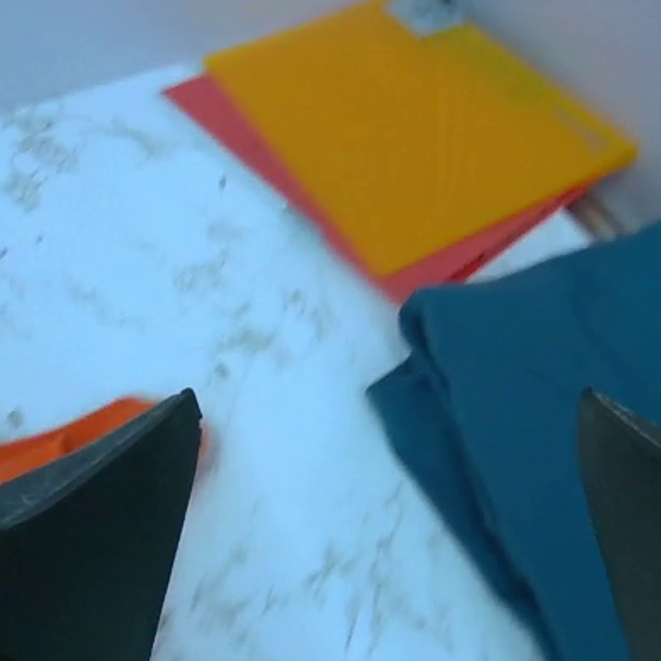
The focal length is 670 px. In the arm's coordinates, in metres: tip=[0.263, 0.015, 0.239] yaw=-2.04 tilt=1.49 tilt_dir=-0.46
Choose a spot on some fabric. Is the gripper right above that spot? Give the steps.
Fabric: pixel (646, 320)
Spot straight below the gripper: (393, 626)
Gap right in the picture ~ 0.162 m
Gap up in the picture ~ 0.175 m
Picture right, in the arm's axes = (cos(yaw), sin(yaw)) = (cos(-2.04), sin(-2.04)) = (-0.452, -0.892)
Picture up, in the arm's axes = (-sin(yaw), cos(yaw)) = (0.892, -0.452)
Move = gap right * picture right + gap up * picture up = 0.162 * (-0.452, -0.892) + 0.175 * (0.892, -0.452) = (0.083, -0.224) m
Target = tip + move = (0.263, 0.015) + (0.083, -0.224) = (0.346, -0.209) m
Length of the move = sqrt(0.083**2 + (-0.224)**2) = 0.239 m
Lined up (within 0.02 m)? 0.239 >= 0.02, so no
